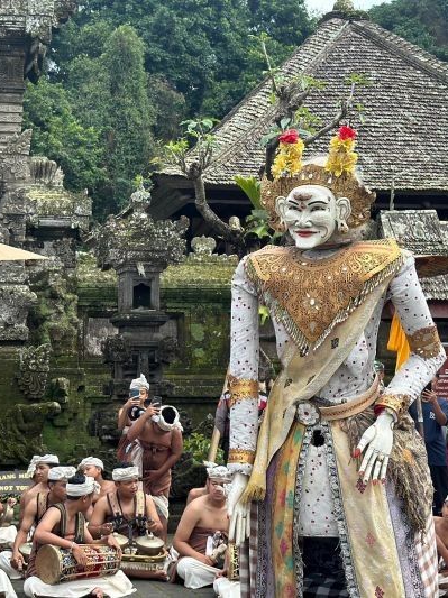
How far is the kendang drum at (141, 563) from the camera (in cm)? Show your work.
Edges: (120, 562), (167, 565)
Real size ≈ 36.3 cm
Size in the image = √((167 - 120)² + (565 - 562)²) = 47 px
Focal length ≈ 1190 px
Distance from the camera = focal length × real size / size in the image = 1190 × 36.3 / 47 = 919.1 cm
